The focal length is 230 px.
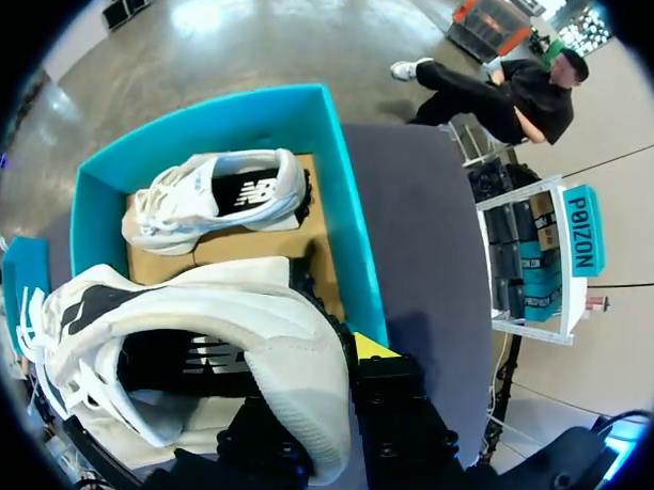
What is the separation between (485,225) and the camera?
1.15m

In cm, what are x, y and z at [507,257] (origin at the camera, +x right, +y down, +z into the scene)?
(103.0, 6.5, 98.8)

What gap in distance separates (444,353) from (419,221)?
256mm

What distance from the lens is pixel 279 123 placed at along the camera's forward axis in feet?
0.83

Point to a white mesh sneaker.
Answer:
[196,309]

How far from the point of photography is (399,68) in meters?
0.84

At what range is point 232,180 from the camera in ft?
0.91

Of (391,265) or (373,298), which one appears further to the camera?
(391,265)

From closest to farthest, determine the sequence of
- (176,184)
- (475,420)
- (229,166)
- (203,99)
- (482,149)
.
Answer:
(176,184)
(229,166)
(475,420)
(203,99)
(482,149)

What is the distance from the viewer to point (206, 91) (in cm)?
111.4

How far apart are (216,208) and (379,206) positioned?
0.831 feet

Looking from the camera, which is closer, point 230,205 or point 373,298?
point 373,298

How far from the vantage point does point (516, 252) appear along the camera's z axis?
0.92 metres

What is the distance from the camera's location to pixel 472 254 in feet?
1.24

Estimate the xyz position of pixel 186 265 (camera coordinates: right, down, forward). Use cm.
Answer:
(-21.5, 2.9, 29.4)

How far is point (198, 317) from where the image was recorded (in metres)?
0.07

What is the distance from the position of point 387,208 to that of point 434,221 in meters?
0.10

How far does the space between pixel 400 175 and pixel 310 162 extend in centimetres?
16.0
